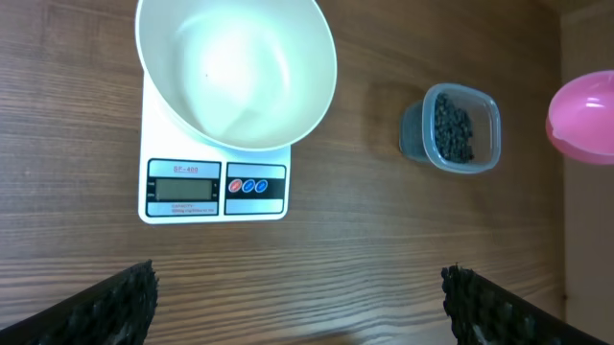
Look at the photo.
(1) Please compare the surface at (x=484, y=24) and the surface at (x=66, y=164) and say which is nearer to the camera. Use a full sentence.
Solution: Between the surface at (x=484, y=24) and the surface at (x=66, y=164), the one more in the foreground is the surface at (x=66, y=164).
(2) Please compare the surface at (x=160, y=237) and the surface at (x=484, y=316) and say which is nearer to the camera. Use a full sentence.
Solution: Between the surface at (x=160, y=237) and the surface at (x=484, y=316), the one more in the foreground is the surface at (x=484, y=316).
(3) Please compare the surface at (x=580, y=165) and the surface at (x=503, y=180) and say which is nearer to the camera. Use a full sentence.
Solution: Between the surface at (x=580, y=165) and the surface at (x=503, y=180), the one more in the foreground is the surface at (x=503, y=180).
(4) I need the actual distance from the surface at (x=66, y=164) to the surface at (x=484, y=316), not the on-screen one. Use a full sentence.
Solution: A string stretched from the surface at (x=66, y=164) to the surface at (x=484, y=316) would measure 32.7 cm.
